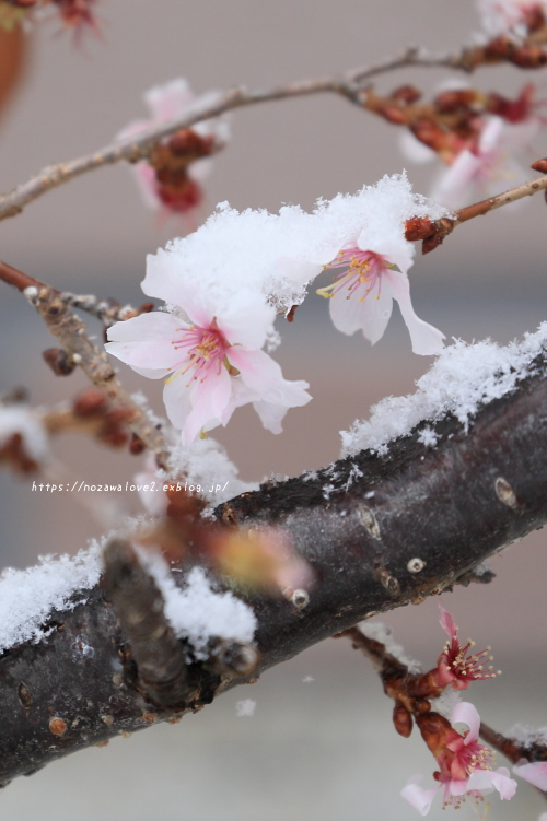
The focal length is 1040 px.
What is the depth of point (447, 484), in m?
0.14
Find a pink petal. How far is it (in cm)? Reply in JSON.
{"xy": [414, 324], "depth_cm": 15.3}
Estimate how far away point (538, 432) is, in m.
0.14
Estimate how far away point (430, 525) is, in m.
0.15
